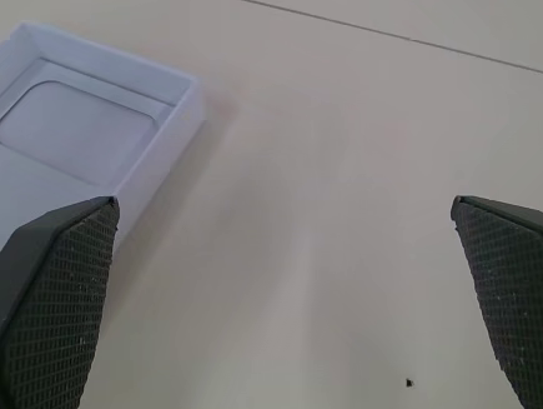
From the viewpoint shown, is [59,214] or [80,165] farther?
[80,165]

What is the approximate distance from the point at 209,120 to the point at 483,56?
13.5cm

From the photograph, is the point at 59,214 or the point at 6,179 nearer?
the point at 59,214

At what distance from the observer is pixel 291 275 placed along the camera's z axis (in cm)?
18.0

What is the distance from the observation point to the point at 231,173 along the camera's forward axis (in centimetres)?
20.3

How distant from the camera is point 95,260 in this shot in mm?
87

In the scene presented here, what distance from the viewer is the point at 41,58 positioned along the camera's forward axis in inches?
9.21

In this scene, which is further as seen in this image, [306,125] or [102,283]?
[306,125]

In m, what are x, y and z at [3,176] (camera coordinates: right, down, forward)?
(-0.114, -0.012, 0.202)

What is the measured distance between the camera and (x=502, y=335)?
8.8 cm

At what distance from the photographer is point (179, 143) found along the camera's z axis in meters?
0.199

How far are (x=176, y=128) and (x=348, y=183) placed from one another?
0.072m

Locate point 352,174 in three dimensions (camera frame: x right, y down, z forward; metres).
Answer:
(0.033, -0.012, 0.202)

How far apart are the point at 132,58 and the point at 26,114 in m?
0.059

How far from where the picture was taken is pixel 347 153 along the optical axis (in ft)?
0.680

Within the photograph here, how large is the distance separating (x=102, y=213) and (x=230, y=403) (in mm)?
92

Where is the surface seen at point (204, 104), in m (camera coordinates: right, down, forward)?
(-0.029, -0.043, 0.210)

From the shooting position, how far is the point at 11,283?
0.206ft

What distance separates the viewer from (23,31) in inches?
8.69

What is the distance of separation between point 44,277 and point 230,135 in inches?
6.02

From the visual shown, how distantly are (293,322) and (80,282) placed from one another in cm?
10.4
